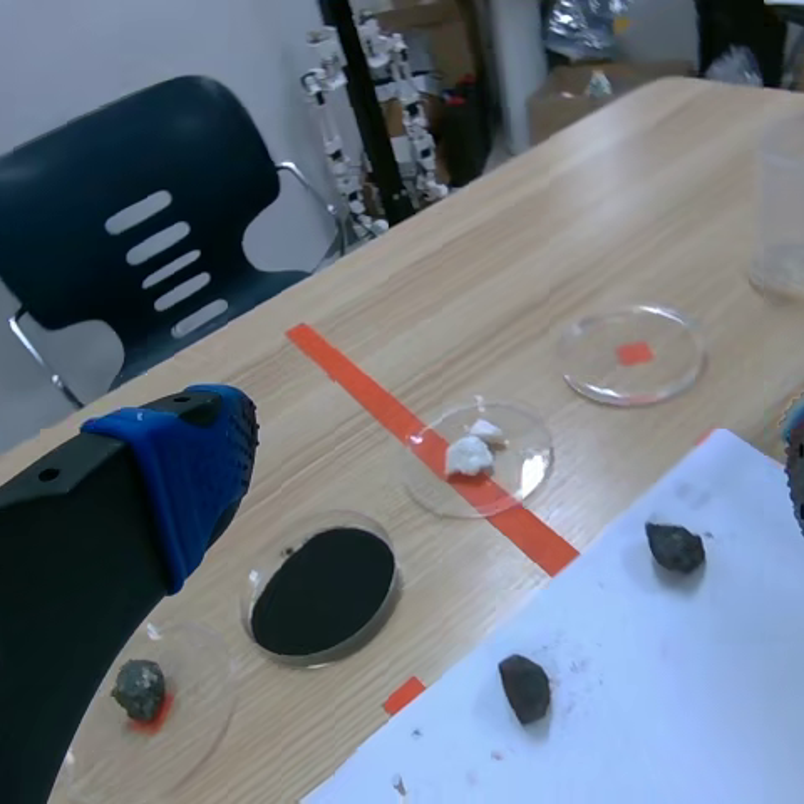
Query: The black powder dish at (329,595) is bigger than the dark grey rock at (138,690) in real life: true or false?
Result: true
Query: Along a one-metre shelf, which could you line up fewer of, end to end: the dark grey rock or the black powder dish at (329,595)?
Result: the black powder dish
